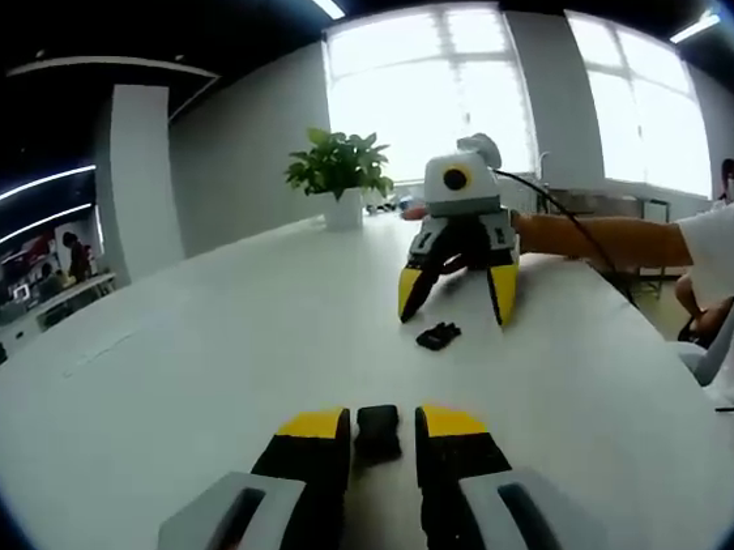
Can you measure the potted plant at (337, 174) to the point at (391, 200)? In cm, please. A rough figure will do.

About 60 cm, straight-line.

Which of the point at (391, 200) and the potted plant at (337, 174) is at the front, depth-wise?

The closer one is the potted plant at (337, 174).

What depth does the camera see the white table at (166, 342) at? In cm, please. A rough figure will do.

That's 23 cm.

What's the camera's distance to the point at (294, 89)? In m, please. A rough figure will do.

Its depth is about 2.05 m.

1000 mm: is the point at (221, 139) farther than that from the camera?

Yes

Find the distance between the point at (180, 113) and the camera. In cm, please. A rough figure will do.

The point at (180, 113) sits about 237 cm away.

